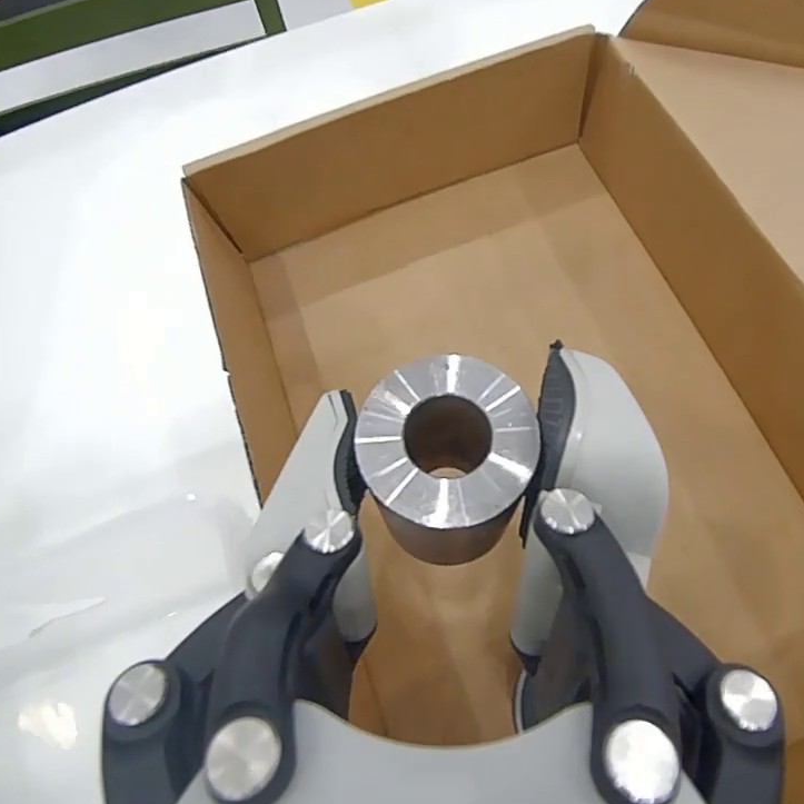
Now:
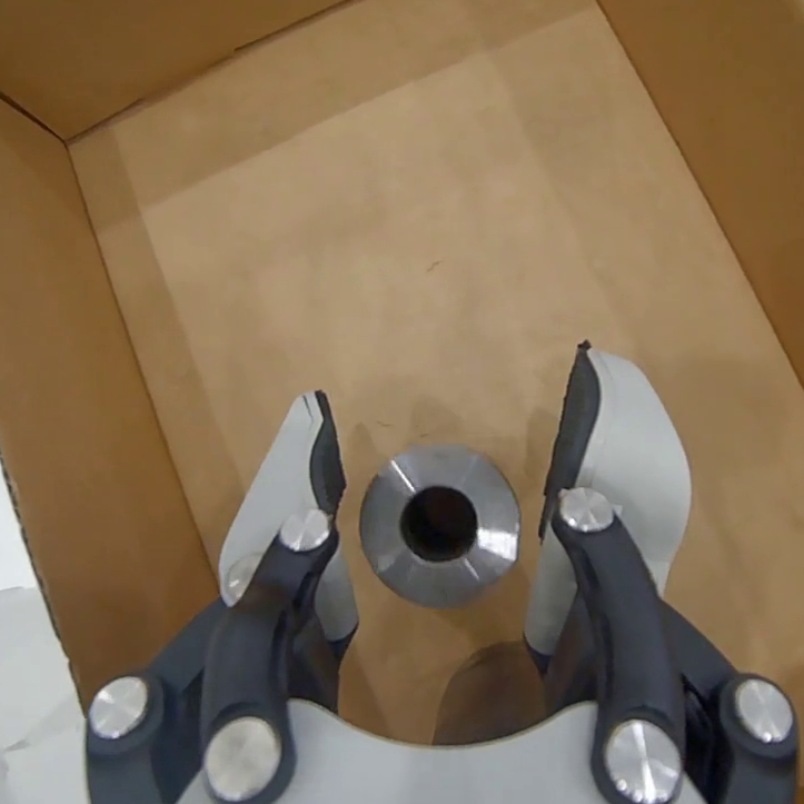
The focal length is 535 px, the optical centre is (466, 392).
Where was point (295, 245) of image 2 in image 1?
[405, 334]
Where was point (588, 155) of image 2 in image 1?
[605, 281]
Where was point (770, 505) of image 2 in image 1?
[746, 515]
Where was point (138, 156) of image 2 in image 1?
[298, 274]
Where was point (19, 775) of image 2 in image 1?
hidden
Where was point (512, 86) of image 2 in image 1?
[553, 239]
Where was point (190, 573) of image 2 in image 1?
hidden
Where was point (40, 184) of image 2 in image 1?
[239, 285]
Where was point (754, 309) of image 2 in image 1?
[723, 380]
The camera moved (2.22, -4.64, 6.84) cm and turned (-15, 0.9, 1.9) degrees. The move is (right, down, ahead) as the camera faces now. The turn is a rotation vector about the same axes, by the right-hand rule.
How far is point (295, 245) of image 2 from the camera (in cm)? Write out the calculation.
Match in image 1: (405, 334)
Lens distortion: small
With the camera's turn undone = (405, 334) rotated by (15, -0.9, -1.9) degrees = (388, 187)
Shift in x = 388 - 295 = 93 px
Pixels from centre = 388 - 466 = -78 px
Depth = (focal length · move right - pixels from centre · move ahead) / shift = (535 · 2.22 - (-78) · 6.84) / 93 = (1187.7 - (-533.52)) / 93 = 1721.22 / 93 = 18.5 cm
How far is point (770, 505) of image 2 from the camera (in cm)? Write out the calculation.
Match in image 1: (746, 515)
Lens distortion: too large to triangulate
Depth by eye ≈ 16.3 cm
